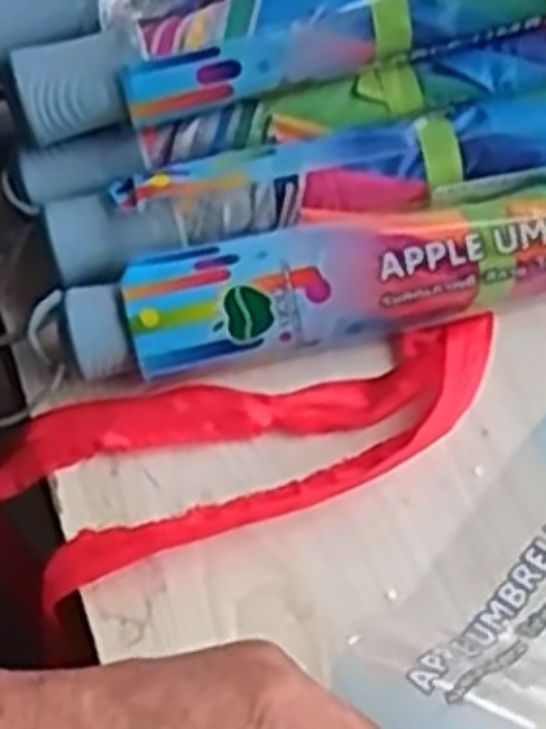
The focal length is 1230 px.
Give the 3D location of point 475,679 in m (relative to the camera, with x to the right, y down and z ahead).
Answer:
(0.070, 0.108, 0.413)

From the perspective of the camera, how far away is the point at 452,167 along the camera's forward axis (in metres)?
0.528

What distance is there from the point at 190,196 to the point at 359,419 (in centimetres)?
11.5

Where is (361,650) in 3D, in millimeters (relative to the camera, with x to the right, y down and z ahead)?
(31, 102, 431)

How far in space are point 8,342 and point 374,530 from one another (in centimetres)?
17.9

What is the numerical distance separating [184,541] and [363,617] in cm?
7.6

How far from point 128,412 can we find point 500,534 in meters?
0.158

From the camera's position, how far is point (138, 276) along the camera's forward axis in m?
0.503

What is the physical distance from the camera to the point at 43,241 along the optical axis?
53.1cm

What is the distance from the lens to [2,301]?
0.542m

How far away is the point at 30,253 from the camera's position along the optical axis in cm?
53.4

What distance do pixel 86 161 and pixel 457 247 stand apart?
164mm

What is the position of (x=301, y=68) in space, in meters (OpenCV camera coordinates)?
(0.012, -0.121, 0.530)

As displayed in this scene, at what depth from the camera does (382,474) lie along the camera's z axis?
1.618 ft

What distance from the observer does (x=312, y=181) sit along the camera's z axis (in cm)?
51.8

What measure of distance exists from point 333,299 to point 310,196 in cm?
5.0

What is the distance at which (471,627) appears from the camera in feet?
1.490

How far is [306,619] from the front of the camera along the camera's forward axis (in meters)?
0.461
